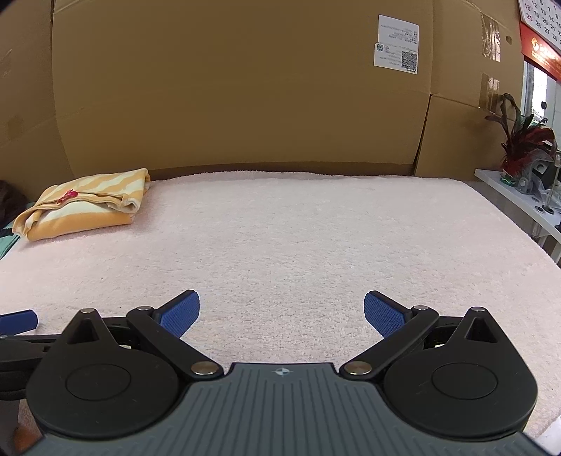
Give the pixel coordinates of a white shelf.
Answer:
(519, 200)

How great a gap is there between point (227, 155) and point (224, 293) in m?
0.225

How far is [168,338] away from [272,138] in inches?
12.55

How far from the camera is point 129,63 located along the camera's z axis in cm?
27.7

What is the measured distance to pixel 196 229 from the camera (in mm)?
261

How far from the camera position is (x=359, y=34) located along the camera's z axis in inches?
10.68

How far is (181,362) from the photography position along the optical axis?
0.058 meters

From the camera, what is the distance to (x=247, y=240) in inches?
9.58

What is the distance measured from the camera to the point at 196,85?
0.303 metres

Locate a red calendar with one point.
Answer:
(540, 39)

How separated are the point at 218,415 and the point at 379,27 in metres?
0.417

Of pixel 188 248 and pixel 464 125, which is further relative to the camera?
pixel 464 125

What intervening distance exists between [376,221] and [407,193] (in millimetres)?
92

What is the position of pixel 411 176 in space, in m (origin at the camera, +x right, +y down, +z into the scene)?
(0.201, -0.089, 0.376)

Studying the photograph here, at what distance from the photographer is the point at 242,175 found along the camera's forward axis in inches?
13.70

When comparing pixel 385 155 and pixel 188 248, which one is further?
pixel 385 155

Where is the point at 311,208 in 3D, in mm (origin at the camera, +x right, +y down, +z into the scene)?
(28, -26, 279)

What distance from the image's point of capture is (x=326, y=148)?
13.75 inches
